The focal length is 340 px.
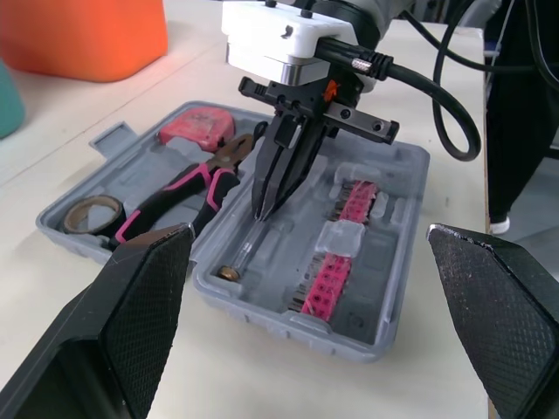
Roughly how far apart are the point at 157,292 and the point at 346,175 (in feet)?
0.725

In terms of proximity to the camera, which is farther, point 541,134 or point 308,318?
point 541,134

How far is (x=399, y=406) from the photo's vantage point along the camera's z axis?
0.170m

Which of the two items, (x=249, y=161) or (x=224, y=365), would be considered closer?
(x=224, y=365)

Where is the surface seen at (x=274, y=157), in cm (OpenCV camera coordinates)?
(-0.2, -3.4, 22.7)

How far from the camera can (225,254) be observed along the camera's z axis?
8.67 inches

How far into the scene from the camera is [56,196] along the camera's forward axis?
29.0cm

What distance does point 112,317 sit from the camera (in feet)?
0.193

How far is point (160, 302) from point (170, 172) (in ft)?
0.760

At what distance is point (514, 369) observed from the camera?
66mm

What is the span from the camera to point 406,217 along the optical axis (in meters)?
0.241

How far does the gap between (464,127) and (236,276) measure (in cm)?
15.3

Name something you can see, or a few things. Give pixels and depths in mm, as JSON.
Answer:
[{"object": "red tape measure", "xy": [196, 127], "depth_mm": 324}, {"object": "tape roll", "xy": [92, 215], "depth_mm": 257}]

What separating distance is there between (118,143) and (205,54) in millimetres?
281

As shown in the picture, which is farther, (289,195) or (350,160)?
(350,160)

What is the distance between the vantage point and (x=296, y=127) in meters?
0.217

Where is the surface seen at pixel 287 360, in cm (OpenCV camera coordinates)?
(0.6, 8.2, 18.7)

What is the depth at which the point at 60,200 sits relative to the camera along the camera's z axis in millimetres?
252
